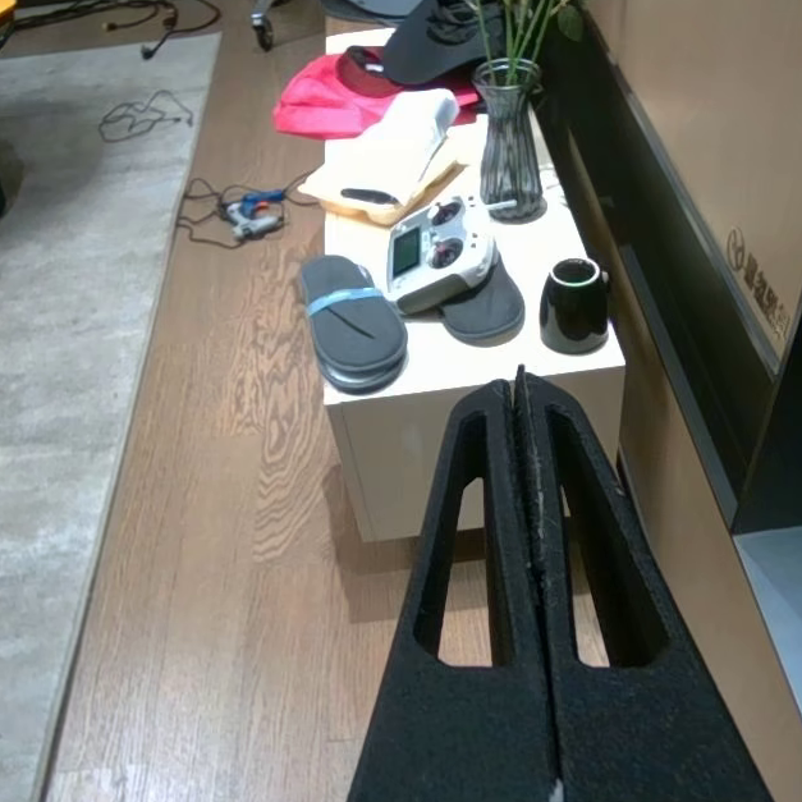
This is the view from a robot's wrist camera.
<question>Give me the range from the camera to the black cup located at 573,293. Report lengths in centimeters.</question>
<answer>approx. 100.2 cm</answer>
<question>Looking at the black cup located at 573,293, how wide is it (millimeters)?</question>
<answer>approx. 84 mm</answer>
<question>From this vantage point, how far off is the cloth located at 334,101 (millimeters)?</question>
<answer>approx. 1522 mm</answer>
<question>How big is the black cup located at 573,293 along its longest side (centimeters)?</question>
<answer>approx. 11.8 cm</answer>
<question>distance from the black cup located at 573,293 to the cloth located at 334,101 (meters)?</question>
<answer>approx. 0.770 m</answer>
